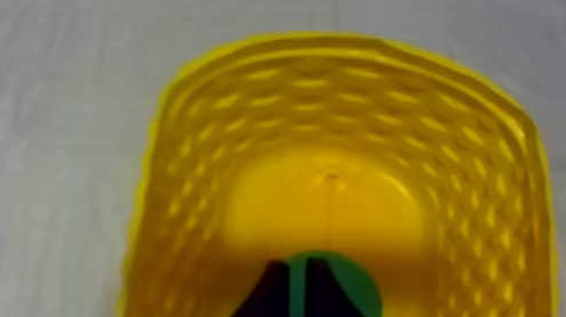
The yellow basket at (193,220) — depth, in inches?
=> Looks like 8.7in.
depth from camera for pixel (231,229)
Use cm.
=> Around 26.3cm.
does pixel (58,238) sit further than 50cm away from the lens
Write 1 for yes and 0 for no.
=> 0
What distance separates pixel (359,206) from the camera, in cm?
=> It's 27.5cm away.
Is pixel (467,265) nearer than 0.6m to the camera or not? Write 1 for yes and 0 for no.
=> 1
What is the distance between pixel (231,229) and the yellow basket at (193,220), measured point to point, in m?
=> They're about 0.046m apart.
